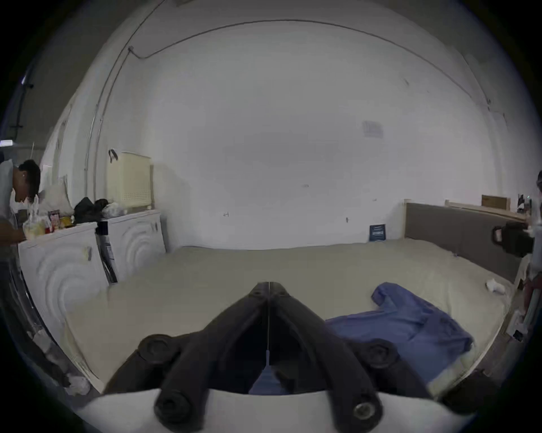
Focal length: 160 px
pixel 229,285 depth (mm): 663
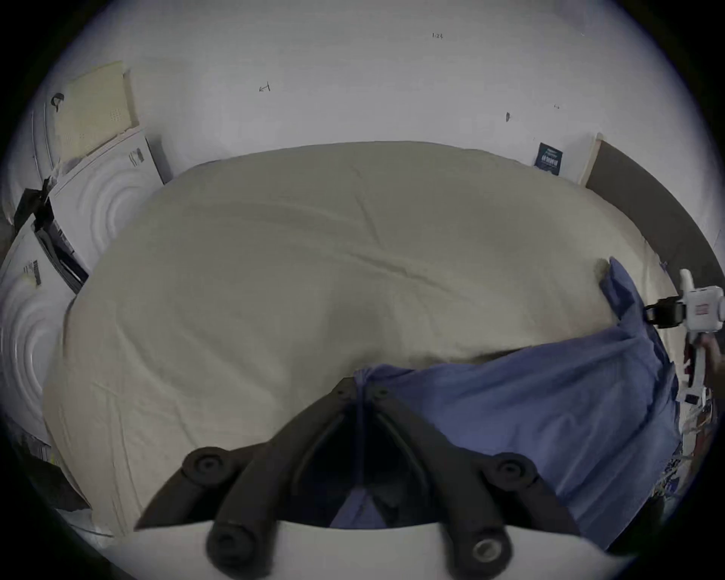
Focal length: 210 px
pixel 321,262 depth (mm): 246
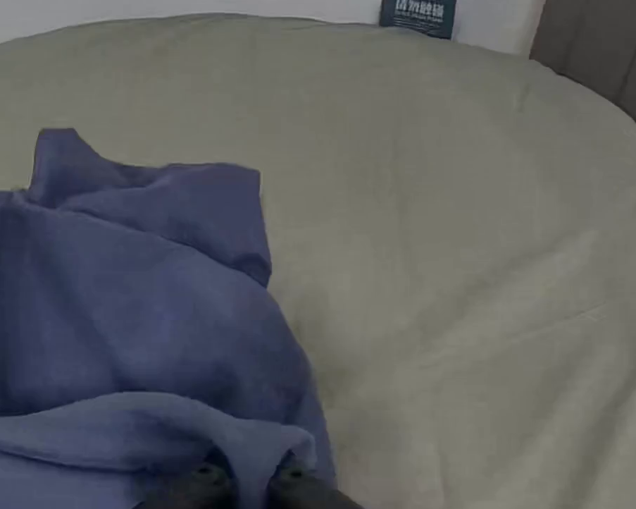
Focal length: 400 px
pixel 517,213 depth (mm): 315
